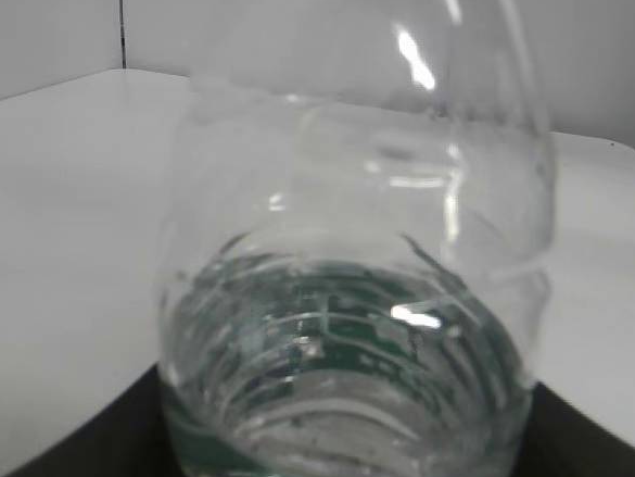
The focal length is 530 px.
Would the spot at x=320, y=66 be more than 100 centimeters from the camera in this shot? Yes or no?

No.

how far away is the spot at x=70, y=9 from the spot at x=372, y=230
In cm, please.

41.2 centimeters.

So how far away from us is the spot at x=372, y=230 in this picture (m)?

0.316 meters.

